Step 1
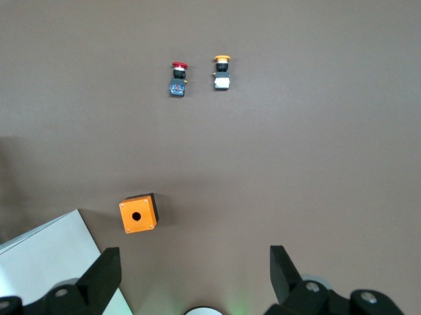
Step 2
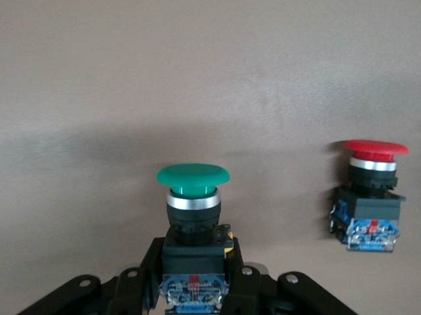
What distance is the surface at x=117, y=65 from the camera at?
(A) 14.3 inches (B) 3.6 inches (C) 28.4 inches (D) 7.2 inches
D
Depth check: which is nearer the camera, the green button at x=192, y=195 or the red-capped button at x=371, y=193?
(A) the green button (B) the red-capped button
A
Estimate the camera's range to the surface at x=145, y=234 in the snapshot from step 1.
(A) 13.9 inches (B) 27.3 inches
B
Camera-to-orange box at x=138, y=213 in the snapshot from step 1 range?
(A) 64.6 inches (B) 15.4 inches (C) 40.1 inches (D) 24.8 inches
D
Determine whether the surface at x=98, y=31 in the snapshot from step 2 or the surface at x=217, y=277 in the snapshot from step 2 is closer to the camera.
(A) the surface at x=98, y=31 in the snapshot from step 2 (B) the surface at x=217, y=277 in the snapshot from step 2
B
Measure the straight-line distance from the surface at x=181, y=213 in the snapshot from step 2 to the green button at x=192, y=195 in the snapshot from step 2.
0.4 inches
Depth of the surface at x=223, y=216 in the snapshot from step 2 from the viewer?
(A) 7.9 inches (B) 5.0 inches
A
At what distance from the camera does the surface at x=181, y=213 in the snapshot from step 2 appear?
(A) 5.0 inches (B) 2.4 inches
A
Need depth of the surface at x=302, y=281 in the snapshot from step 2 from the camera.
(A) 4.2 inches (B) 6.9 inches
A
